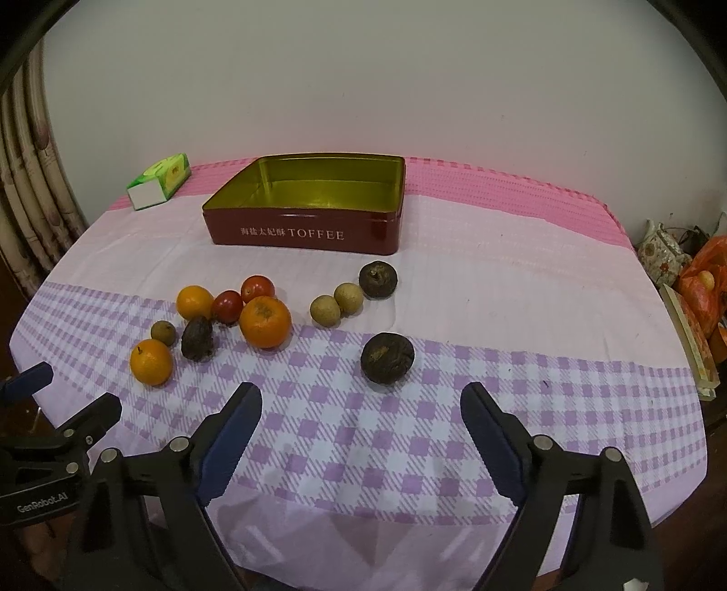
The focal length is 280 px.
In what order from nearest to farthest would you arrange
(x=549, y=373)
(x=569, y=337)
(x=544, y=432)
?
(x=544, y=432)
(x=549, y=373)
(x=569, y=337)

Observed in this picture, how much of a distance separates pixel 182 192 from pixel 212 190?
0.088m

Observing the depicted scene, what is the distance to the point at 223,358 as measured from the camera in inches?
8.06

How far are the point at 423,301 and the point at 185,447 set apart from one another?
21.5 cm

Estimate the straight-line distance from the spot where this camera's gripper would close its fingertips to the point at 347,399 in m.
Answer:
0.064

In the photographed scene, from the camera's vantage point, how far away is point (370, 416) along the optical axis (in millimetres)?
177

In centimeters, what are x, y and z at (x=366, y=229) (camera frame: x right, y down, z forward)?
(0.5, -7.6, 26.6)

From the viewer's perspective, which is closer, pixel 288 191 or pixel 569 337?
pixel 569 337

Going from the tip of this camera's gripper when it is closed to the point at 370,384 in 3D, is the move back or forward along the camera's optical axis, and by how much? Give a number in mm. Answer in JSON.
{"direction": "forward", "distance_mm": 64}

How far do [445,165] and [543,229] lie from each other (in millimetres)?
217

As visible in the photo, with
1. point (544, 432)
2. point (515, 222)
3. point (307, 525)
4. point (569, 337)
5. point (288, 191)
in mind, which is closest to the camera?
point (307, 525)

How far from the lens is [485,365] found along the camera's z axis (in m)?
0.200

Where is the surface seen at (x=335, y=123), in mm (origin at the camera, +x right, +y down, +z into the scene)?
(-49, -348, 446)

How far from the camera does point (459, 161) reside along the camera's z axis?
458 mm

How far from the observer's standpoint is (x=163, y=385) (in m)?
0.186

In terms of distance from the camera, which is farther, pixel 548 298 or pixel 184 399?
pixel 548 298

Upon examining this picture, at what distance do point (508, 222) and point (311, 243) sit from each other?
26.6cm

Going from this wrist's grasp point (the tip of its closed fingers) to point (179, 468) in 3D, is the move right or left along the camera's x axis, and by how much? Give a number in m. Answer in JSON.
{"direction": "left", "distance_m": 0.052}

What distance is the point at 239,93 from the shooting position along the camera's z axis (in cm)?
40.2

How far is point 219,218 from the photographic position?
279mm

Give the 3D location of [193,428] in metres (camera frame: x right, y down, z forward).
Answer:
(-0.123, 0.088, 0.164)

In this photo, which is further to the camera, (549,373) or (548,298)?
(548,298)

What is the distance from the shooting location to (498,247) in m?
0.298

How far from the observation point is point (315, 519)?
0.430ft

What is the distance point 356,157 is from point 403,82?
190mm

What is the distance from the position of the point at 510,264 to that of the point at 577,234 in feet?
0.626

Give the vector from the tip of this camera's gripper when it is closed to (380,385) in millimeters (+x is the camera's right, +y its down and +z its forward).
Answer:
(12, 19, 63)
